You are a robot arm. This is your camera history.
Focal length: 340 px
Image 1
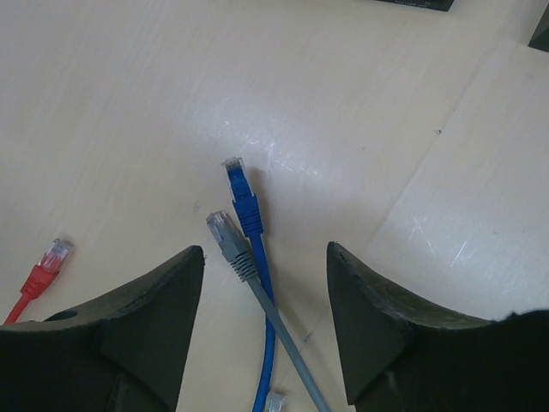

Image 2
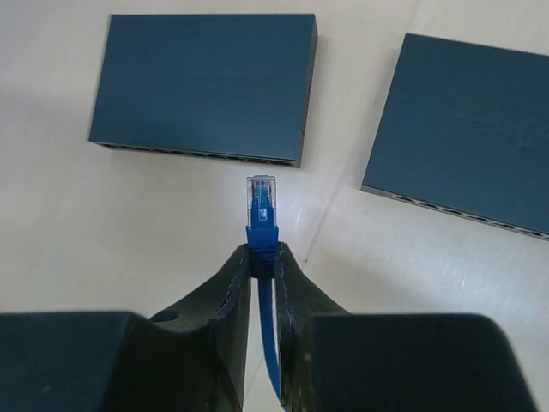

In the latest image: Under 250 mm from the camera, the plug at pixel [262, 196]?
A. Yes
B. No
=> A
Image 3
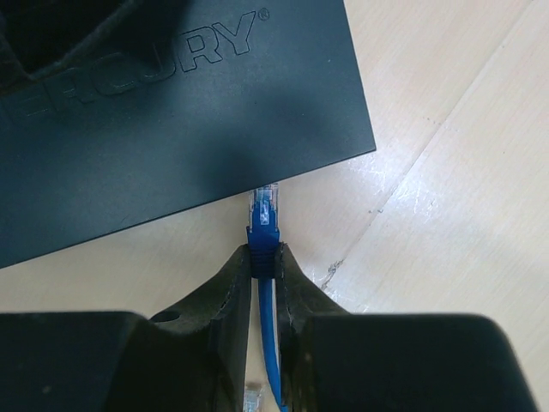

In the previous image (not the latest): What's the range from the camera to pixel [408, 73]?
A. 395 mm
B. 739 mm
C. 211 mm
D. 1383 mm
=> C
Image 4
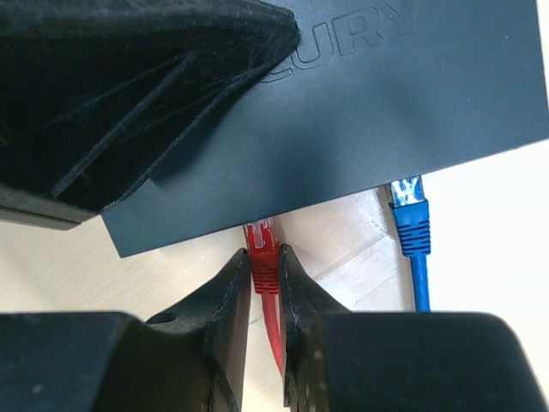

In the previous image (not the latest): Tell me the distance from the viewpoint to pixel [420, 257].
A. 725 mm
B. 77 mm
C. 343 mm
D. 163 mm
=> D
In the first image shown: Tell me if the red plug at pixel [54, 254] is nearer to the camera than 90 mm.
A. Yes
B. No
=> B
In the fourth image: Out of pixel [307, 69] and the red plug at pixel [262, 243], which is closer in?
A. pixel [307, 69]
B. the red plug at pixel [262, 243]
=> A
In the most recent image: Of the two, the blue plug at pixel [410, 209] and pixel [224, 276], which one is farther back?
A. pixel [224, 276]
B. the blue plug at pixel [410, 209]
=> B
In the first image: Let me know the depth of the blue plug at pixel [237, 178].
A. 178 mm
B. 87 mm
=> A
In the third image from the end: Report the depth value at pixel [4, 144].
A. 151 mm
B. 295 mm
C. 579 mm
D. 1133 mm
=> B
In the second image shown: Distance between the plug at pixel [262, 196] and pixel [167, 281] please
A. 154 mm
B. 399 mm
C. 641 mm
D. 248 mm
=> A
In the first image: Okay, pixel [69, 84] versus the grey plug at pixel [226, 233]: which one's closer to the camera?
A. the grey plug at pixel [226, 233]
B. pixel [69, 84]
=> A
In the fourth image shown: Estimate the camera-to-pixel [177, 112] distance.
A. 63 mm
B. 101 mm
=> B
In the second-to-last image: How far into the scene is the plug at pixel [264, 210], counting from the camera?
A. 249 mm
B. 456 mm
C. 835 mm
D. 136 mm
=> D
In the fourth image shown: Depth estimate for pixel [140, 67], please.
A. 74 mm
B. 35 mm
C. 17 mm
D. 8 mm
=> A
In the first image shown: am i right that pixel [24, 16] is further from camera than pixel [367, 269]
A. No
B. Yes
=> B
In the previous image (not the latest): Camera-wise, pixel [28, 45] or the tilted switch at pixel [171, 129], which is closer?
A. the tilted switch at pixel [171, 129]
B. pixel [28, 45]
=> B
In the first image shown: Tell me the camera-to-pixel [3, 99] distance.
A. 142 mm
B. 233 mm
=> B
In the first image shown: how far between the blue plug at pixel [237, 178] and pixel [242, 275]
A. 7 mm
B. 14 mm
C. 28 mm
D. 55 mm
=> D
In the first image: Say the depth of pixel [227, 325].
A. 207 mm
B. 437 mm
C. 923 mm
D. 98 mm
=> A
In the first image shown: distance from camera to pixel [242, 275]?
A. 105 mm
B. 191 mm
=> B
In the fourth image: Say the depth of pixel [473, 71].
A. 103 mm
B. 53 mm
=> A
